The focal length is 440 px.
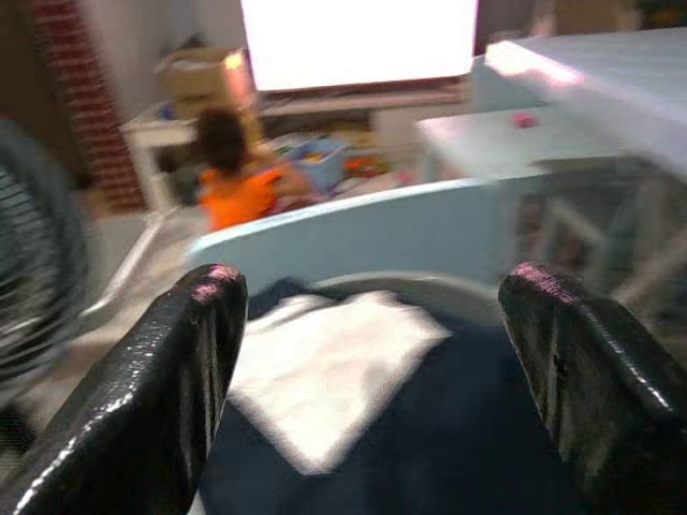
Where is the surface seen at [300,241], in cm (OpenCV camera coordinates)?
(-5.0, -1.6, 47.3)

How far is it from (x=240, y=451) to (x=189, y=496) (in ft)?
0.621

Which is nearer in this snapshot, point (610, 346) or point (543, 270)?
point (610, 346)

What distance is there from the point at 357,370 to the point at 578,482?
0.199 meters

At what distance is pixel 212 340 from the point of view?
7.8 centimetres

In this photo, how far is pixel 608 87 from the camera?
1.561 ft

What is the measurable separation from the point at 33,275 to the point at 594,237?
1154 mm

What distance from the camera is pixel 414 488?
0.212 m

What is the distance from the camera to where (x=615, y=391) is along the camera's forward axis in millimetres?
64

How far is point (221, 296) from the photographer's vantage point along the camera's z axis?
0.085m

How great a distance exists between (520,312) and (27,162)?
381 mm

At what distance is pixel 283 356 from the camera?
287 millimetres

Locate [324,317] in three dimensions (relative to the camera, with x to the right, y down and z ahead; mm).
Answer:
(-16, 43, 314)

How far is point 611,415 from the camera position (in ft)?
0.213

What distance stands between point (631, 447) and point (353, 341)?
0.229m

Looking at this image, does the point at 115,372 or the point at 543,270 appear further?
the point at 543,270

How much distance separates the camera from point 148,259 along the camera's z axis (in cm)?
94.6

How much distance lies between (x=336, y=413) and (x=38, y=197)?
0.964ft

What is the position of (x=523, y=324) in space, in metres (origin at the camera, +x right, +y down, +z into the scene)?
(0.038, 0.015, 0.094)

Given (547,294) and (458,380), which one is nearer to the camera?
(547,294)

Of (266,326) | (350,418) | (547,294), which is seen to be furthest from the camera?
(266,326)

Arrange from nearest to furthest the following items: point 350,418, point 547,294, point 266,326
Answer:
point 547,294 < point 350,418 < point 266,326

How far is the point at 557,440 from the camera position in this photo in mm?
80
